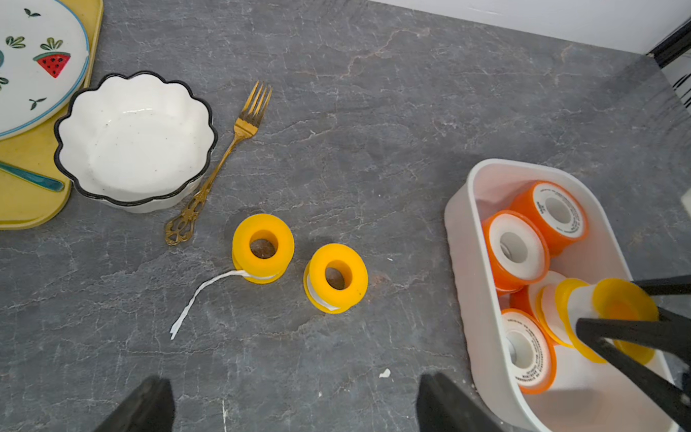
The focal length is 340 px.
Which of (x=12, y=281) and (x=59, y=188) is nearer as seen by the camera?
(x=12, y=281)

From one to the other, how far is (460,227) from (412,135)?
14.2 centimetres

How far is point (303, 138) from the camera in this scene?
40.3 cm

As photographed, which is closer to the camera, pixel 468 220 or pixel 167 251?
pixel 167 251

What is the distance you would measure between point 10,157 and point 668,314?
0.566 m

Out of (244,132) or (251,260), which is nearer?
(251,260)

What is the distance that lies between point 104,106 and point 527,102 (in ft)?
1.911

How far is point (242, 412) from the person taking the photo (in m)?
0.278

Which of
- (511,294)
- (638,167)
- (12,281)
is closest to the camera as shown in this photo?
(12,281)

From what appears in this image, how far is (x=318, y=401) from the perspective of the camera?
0.302m

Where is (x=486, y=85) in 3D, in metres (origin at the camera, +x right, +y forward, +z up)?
(0.212, 0.554, 0.190)

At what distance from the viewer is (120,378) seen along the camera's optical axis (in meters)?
0.255

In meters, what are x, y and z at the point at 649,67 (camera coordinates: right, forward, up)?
(0.562, 0.723, 0.265)

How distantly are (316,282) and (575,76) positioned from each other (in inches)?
23.41

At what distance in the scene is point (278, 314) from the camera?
0.317 metres

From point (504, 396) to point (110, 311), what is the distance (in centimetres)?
33.6

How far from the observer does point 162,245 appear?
30.2 centimetres

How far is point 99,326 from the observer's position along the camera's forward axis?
26.2cm

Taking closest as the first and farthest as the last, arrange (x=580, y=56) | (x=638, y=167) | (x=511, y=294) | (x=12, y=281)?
(x=12, y=281), (x=511, y=294), (x=638, y=167), (x=580, y=56)

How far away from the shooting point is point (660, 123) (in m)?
0.653

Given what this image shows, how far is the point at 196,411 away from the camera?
0.266 meters

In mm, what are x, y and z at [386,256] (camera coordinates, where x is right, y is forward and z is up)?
(40, 380, -40)

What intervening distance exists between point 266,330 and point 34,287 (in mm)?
201
